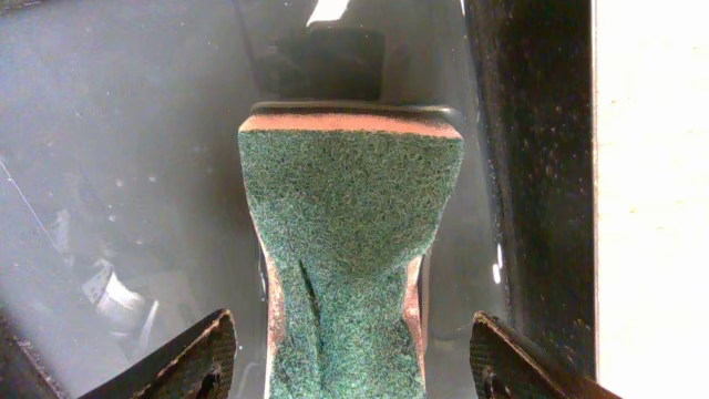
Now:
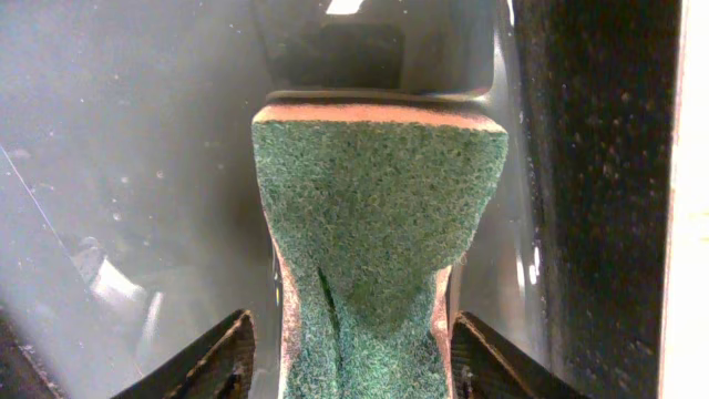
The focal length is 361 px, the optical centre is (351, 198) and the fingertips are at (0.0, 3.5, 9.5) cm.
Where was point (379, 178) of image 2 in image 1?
[351, 180]
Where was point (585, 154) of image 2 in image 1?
[532, 157]
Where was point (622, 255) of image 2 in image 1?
[563, 244]
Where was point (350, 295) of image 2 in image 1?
[328, 284]
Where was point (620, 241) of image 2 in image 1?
[562, 232]
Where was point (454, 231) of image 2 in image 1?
[419, 225]
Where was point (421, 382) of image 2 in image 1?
[395, 363]
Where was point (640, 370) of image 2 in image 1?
[583, 345]
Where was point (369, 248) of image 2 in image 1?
[343, 242]
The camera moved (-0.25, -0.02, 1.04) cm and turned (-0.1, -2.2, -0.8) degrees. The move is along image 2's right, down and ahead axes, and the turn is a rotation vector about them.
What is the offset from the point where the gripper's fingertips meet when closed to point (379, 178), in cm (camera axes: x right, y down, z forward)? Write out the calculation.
In image 1: (351, 180)
Lens distortion: small
With the camera's turn undone = (351, 180) rotated by (0.1, 2.2, 0.8) degrees = (365, 179)
Disparity in x = 365 − 379 = -14 px
Pixels from centre = 365 − 351 = 14 px
Depth = (focal length × move right − pixels from centre × move ahead) ÷ disparity = (361 × (-0.25) − 14 × 1.04) ÷ (-14) = (-90.25 − 14.56) ÷ (-14) = -104.81 ÷ (-14) = 7.5 cm
Right of the camera = (x − centre x) × depth ÷ focal length = (379 − 351) × 7.5 ÷ 361 = 0.6 cm
Down from the camera = (y − centre y) × depth ÷ focal length = (178 − 198) × 7.5 ÷ 361 = -0.4 cm
Offset = (right, down, depth) − fingertips = (0.6, -0.4, 7.5) − (0.0, 3.5, 9.5) = (0.6, -3.9, -2.0) cm
Between the fingers? no
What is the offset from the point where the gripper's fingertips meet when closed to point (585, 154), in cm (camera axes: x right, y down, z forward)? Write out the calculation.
In image 1: (532, 157)
Lens distortion: small
With the camera's turn undone = (532, 157) rotated by (0.1, 2.2, 0.8) degrees = (550, 158)
Disparity in x = 550 − 585 = -35 px
Pixels from centre = 550 − 351 = 199 px
Depth = (focal length × move right − pixels from centre × move ahead) ÷ disparity = (361 × (-0.25) − 199 × 1.04) ÷ (-35) = (-90.25 − 206.96) ÷ (-35) = -297.21 ÷ (-35) = 8.5 cm
Right of the camera = (x − centre x) × depth ÷ focal length = (585 − 351) × 8.5 ÷ 361 = 5.5 cm
Down from the camera = (y − centre y) × depth ÷ focal length = (154 − 198) × 8.5 ÷ 361 = -1.0 cm
Offset = (right, down, depth) − fingertips = (5.5, -1.0, 8.5) − (0.0, 3.5, 9.5) = (5.5, -4.5, -1.0) cm
Between the fingers? no
